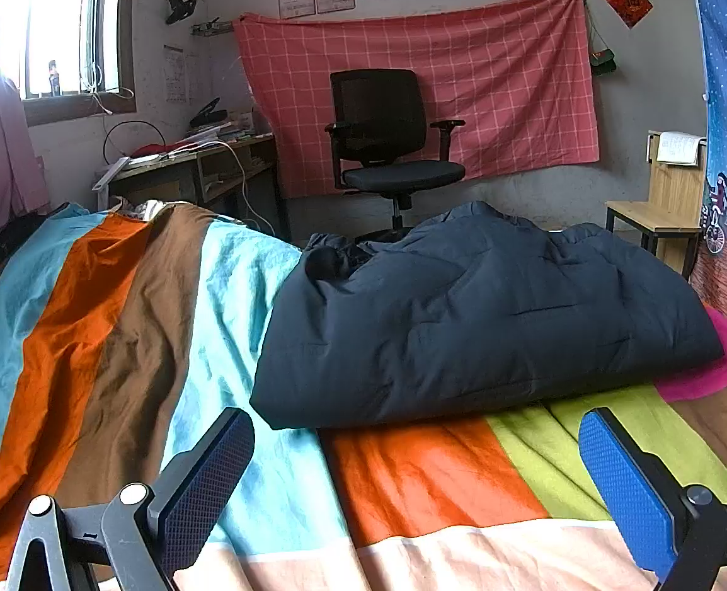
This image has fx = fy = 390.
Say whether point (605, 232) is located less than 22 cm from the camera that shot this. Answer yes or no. no
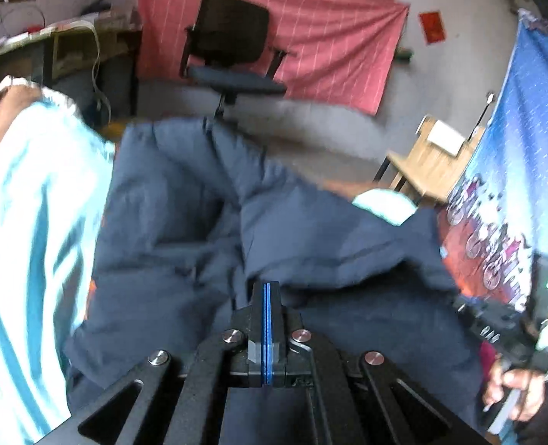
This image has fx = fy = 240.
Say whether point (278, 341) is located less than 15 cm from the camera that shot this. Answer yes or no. yes
